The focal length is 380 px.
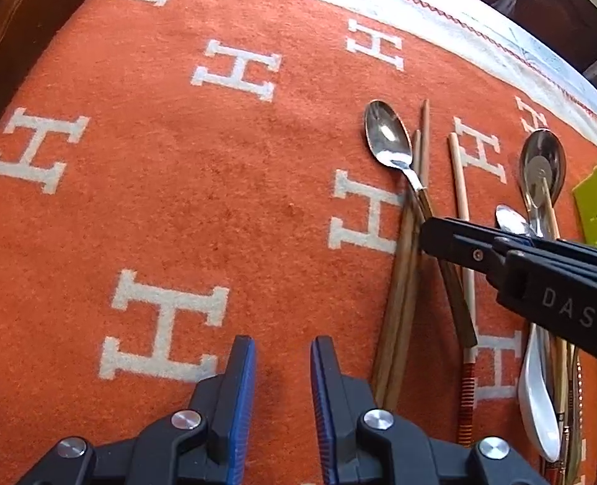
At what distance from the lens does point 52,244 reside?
13.7cm

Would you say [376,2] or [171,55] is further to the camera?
[376,2]

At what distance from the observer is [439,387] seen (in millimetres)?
171

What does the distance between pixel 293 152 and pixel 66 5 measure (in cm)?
33.4

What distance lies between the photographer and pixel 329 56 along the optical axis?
0.758 ft

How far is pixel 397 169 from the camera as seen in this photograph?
0.209 metres

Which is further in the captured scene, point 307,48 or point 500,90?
point 500,90

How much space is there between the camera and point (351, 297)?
17.3cm

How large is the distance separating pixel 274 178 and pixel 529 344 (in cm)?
17.5

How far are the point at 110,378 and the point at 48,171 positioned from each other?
98 millimetres

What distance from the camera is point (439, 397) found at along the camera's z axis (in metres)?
0.169

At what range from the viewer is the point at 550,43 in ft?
2.570

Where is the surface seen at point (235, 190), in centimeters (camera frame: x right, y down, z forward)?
(-2.9, -2.4, 17.4)

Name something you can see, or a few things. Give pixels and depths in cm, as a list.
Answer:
- wood-handled spoon [388, 142]: 21.3 cm
- pale chopstick [460, 201]: 21.5 cm
- orange cloth [171, 195]: 16.3 cm

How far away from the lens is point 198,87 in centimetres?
18.8

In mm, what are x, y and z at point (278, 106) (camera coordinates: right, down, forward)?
(-11, -74, 199)

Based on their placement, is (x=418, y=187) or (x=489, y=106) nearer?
(x=418, y=187)

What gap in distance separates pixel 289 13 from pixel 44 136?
184 millimetres
